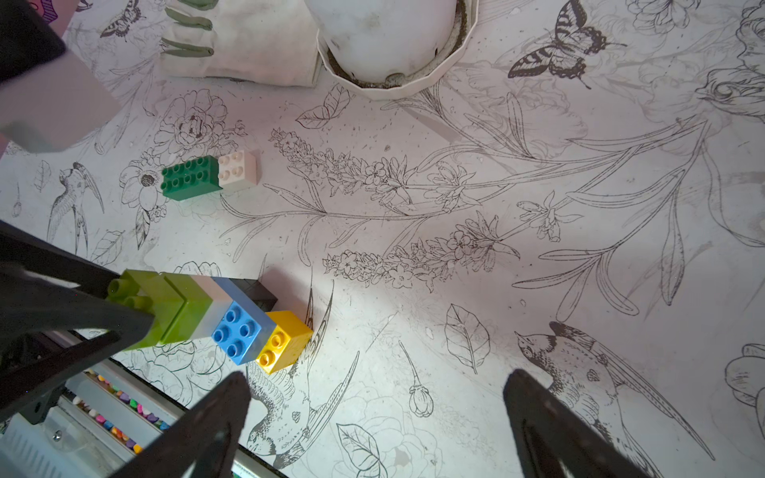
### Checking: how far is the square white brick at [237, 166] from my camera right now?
27.8 cm.

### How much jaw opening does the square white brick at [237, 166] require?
3.8 cm.

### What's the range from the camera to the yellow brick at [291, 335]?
21.3 cm.

